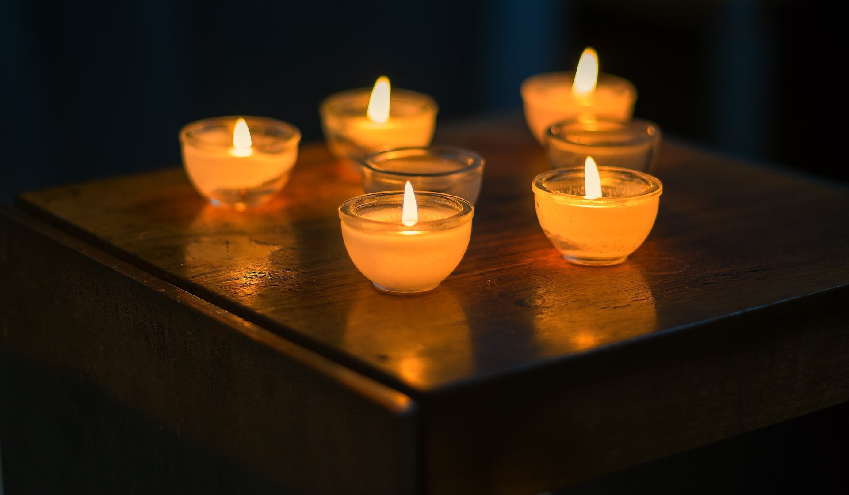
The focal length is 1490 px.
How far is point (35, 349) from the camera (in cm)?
77.0
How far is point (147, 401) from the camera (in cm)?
69.8
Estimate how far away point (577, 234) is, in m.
0.70
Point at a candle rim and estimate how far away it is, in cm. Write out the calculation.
Location: (397, 201)
Edges: (338, 211), (474, 211)
Span in pixels = 474 − 338 = 136 px
Actual span ≈ 6.2 cm
Distance from the camera = focal length × actual span ÷ span in pixels = 1490 × 6.2 ÷ 136 = 67.9 cm
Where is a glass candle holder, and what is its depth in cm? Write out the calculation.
Location: (403, 242)
Edges: (342, 236), (468, 238)
Span in pixels = √((468 − 342)² + (238 − 236)²) = 126 px
Actual span ≈ 5.6 cm
Distance from the camera = focal length × actual span ÷ span in pixels = 1490 × 5.6 ÷ 126 = 66.2 cm
